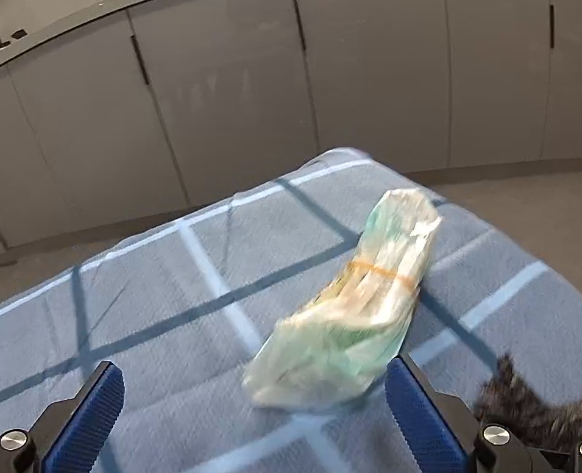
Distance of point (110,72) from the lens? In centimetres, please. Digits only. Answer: 88.3
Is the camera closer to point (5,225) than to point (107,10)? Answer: no
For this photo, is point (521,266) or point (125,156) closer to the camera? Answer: point (521,266)
